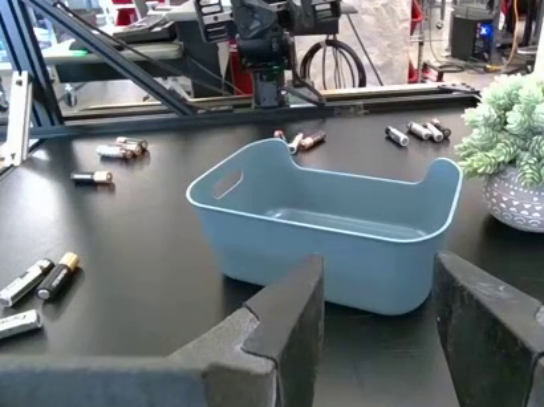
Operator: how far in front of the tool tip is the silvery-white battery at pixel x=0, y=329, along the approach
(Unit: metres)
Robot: 0.156
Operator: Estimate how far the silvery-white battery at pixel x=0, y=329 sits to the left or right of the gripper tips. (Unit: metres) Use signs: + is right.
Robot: -0.249
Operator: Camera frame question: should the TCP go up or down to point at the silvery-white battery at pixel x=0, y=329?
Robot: down
